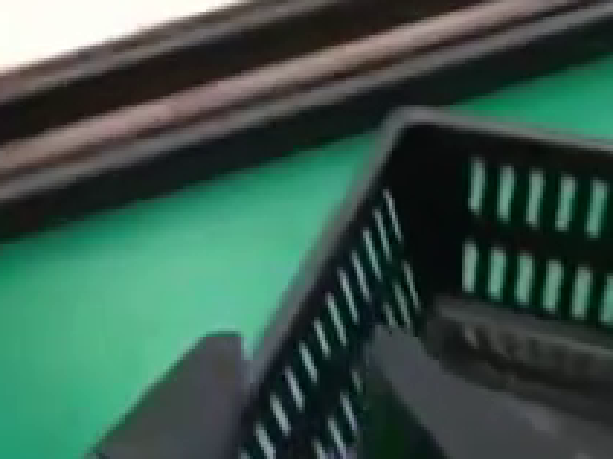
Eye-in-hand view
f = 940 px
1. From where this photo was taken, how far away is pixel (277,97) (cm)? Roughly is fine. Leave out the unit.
32
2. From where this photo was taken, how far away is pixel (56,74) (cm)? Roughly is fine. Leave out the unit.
33
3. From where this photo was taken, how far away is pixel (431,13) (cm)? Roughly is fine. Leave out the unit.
36
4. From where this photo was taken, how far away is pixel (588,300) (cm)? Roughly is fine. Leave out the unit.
25
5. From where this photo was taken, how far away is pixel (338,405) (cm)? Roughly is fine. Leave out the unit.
20
